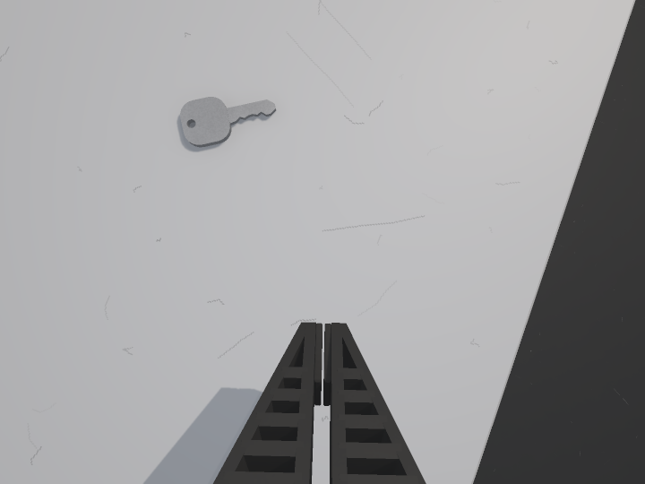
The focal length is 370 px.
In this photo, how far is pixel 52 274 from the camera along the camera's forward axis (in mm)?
161

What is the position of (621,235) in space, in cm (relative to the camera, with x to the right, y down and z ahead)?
(71.1, -1.6, 87.0)

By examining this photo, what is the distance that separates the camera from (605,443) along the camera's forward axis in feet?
2.736

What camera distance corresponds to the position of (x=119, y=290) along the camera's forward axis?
0.162m

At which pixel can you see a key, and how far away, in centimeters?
(217, 118), 16.6 centimeters

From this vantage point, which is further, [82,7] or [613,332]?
[613,332]

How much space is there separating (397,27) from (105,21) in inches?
5.40

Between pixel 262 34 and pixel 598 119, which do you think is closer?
pixel 262 34

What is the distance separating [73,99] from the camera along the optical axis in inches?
6.58

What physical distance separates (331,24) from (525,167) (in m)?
0.114

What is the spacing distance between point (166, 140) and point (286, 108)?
0.057m

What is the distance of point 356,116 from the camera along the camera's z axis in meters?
0.172

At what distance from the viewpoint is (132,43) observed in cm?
17.0

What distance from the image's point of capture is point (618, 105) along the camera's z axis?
893 mm

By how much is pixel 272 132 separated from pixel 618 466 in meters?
1.113

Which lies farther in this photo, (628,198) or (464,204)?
(628,198)

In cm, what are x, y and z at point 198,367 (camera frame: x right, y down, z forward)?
(-5.5, 5.5, 16.1)

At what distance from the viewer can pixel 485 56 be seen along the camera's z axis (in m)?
0.176
